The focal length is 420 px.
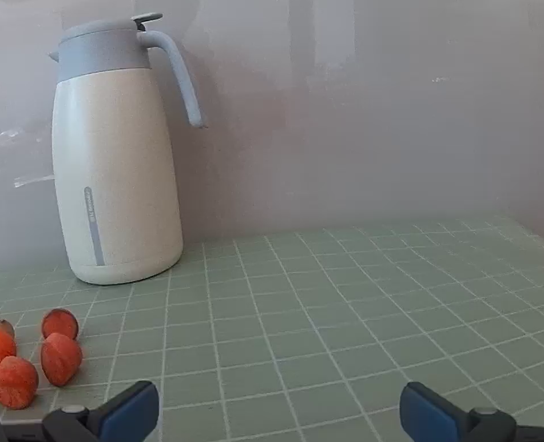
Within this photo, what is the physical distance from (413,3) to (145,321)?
1.707 ft

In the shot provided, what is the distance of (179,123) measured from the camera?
50.2 centimetres

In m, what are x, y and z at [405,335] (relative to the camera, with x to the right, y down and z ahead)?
(0.095, 0.080, 0.285)

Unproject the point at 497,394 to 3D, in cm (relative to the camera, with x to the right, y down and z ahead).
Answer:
(13.3, 9.7, 20.8)

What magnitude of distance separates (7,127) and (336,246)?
1.452 ft

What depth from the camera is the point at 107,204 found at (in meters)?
0.385

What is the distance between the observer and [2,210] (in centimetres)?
49.1

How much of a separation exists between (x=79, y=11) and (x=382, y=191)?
1.529 feet

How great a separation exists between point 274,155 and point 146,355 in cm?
32.1

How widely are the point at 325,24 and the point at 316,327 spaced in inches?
15.36

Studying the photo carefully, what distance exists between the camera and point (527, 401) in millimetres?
197

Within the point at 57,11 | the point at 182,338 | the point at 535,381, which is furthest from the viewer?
the point at 57,11

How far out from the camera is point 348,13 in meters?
0.507

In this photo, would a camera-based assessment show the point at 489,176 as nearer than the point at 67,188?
No

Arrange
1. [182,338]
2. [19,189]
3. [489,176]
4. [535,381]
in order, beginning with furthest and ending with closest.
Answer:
[489,176] → [19,189] → [182,338] → [535,381]

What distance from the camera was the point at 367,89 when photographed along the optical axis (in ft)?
1.753

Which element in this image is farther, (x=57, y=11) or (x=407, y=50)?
(x=407, y=50)

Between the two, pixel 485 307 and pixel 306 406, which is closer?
pixel 306 406

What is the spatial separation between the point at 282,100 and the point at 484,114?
30.3 centimetres

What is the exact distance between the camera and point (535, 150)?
59.5 centimetres

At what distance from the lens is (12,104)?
1.527 feet

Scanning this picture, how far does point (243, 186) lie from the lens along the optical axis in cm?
53.6

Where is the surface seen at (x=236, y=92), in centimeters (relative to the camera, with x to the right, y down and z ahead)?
(-4.3, -15.9, 51.0)
